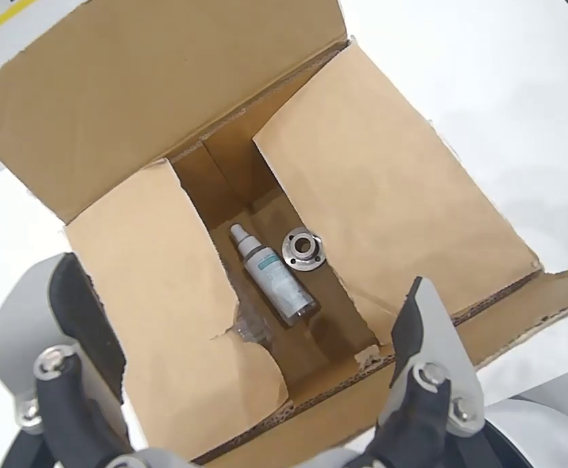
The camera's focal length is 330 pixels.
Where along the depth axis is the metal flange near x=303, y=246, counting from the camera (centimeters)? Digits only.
39.7
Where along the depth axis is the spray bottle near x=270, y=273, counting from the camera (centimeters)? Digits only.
36.6
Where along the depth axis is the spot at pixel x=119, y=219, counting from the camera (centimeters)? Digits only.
27.2
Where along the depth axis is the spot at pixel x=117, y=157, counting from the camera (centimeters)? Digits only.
26.9
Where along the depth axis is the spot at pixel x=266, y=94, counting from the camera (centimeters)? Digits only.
28.9
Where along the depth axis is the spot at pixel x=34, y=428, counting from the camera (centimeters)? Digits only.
6.4
